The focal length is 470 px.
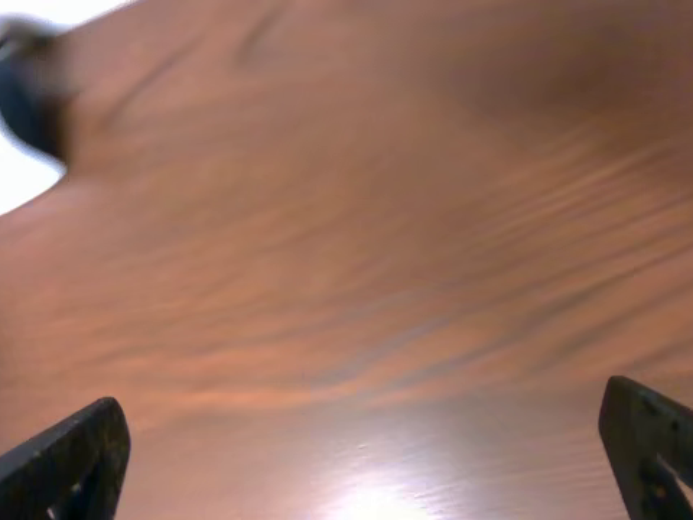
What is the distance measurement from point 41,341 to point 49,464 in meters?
0.385

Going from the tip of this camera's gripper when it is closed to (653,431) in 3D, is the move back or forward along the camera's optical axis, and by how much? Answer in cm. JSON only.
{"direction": "back", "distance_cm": 1.7}

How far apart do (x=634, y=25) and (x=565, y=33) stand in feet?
0.121

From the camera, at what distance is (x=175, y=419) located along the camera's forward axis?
1.118ft

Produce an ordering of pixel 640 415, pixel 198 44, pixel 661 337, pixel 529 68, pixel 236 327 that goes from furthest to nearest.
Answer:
pixel 198 44 > pixel 236 327 > pixel 529 68 > pixel 661 337 > pixel 640 415

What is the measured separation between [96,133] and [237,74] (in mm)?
140

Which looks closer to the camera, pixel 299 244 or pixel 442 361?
pixel 442 361

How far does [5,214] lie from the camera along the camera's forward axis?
1.383ft

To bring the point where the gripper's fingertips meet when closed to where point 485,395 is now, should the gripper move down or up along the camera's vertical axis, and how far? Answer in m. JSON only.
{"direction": "down", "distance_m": 0.044}

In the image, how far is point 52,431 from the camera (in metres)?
0.080

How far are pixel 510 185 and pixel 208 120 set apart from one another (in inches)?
8.94

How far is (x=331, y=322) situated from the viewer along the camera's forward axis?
1.010 feet

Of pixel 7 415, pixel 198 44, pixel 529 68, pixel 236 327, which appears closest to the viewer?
pixel 529 68

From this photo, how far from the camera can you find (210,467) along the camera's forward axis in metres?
0.327

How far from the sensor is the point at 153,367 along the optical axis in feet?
1.155

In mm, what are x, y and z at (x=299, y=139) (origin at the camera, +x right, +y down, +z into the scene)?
(-33, -85, 330)

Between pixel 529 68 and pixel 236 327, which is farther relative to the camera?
pixel 236 327

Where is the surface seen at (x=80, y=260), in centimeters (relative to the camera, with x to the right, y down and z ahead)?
(-22.0, 0.1, 38.8)

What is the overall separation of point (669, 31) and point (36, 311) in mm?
497

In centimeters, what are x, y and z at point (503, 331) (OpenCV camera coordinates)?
(9.1, 4.2, 27.1)

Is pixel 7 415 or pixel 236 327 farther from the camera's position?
pixel 7 415

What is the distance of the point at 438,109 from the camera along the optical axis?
0.299 meters

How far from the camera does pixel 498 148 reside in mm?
283

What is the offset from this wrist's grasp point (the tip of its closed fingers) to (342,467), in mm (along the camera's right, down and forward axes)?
(-3, 96, 199)

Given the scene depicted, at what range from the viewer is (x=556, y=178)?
0.270 metres

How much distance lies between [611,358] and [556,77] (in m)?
0.166

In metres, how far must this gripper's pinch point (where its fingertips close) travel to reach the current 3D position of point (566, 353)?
0.205
